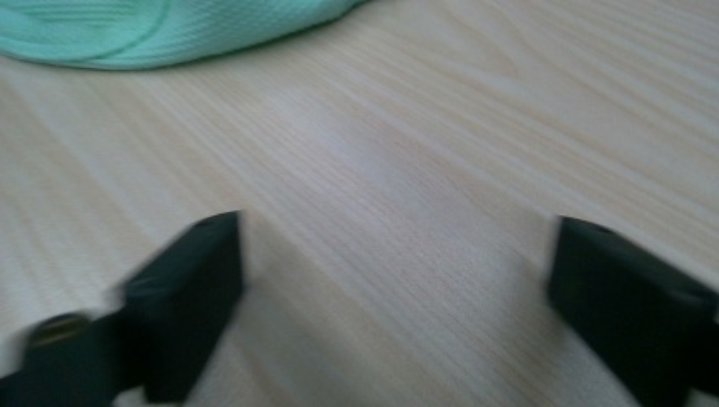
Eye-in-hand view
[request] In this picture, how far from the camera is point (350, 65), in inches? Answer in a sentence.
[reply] Measured from the camera, point (350, 65) is 5.6 inches away.
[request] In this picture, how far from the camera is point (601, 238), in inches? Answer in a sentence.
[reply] Measured from the camera, point (601, 238) is 3.0 inches away.
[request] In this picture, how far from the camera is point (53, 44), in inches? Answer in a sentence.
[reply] Measured from the camera, point (53, 44) is 5.3 inches away.
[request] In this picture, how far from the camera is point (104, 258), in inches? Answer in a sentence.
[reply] Measured from the camera, point (104, 258) is 4.2 inches away.
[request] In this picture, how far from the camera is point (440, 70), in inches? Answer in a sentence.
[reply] Measured from the camera, point (440, 70) is 5.5 inches away.
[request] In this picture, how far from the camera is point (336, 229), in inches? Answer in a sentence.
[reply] Measured from the camera, point (336, 229) is 4.3 inches away.
